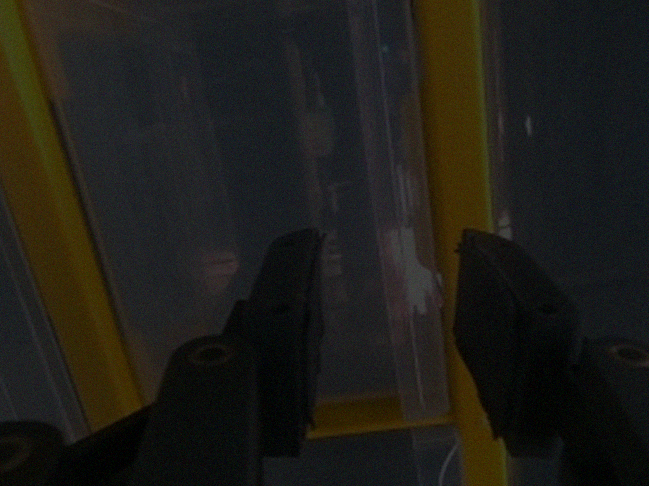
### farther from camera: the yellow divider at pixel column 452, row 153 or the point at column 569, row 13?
The point at column 569, row 13.

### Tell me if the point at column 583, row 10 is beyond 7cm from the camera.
Yep.

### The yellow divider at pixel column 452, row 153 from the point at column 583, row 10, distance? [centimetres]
9.6cm.

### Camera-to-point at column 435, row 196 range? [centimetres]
10.5cm.

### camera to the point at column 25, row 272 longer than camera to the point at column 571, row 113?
Nope.

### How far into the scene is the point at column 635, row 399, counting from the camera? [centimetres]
6.0cm.

